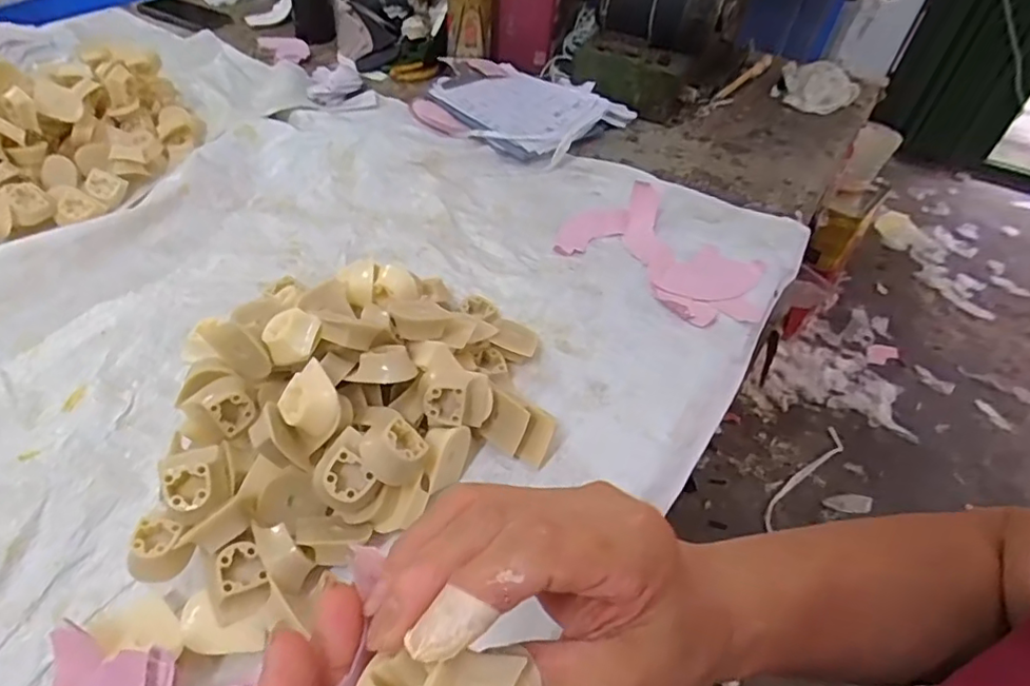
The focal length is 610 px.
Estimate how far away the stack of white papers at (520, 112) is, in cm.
83.6
